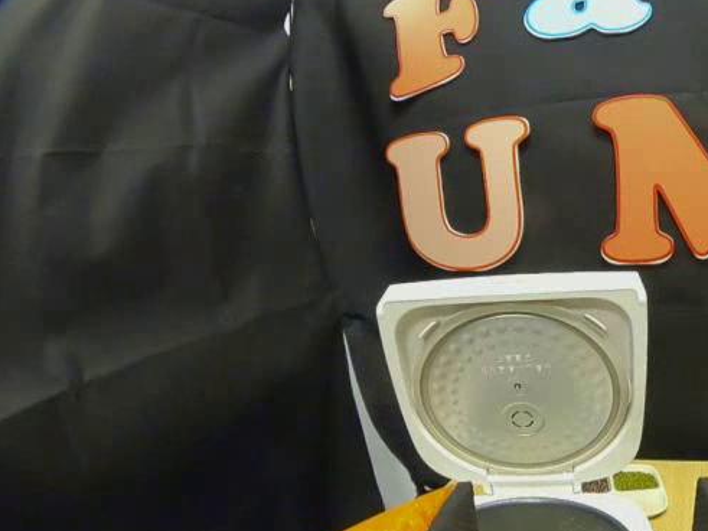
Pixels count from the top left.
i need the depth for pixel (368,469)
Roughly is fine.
roughly 1.15 m

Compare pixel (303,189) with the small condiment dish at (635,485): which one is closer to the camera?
the small condiment dish at (635,485)

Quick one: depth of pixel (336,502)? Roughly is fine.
roughly 1.02 m

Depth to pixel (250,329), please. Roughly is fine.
roughly 0.93 m

